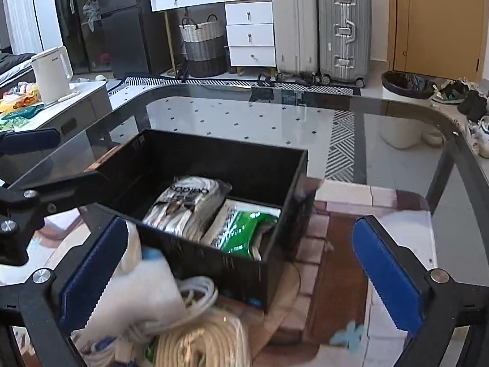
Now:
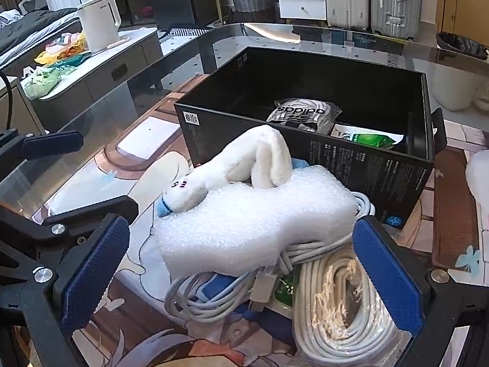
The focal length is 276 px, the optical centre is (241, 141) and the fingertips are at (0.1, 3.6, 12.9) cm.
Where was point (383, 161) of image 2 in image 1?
[218, 259]
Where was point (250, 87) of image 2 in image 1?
[151, 165]
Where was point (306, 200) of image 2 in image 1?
[141, 290]
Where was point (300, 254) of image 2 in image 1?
[149, 328]
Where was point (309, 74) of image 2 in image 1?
[204, 152]
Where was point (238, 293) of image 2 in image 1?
[112, 352]
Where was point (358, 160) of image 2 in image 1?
[200, 256]
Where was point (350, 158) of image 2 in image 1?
[192, 253]
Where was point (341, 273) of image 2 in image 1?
[188, 346]
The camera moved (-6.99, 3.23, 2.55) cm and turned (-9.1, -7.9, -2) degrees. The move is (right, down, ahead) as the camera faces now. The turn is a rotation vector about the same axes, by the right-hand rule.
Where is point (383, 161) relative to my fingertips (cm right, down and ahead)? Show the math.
Same point in image 1: (218, 259)
Lens distortion: too large to triangulate
Estimated depth: about 13.5 cm
Right of the camera: about 7.7 cm
Down from the camera: about 1.1 cm
Offset = (right, down, depth) - fingertips = (7.7, 1.1, 13.5) - (0.1, 3.6, 12.9) = (7.6, -2.5, 0.6) cm
Between the fingers? no
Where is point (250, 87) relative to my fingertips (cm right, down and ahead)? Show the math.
Same point in image 1: (151, 165)
Lens distortion: too large to triangulate
Estimated depth: about 28.5 cm
Right of the camera = (x - centre x) * depth / focal length = (250 - 241) * 28.5 / 276 = 0.9 cm
Down from the camera = (y - centre y) * depth / focal length = (87 - 141) * 28.5 / 276 = -5.6 cm
Offset = (right, down, depth) - fingertips = (0.9, -5.6, 28.5) - (0.1, 3.6, 12.9) = (0.8, -9.2, 15.6) cm
Between the fingers? no
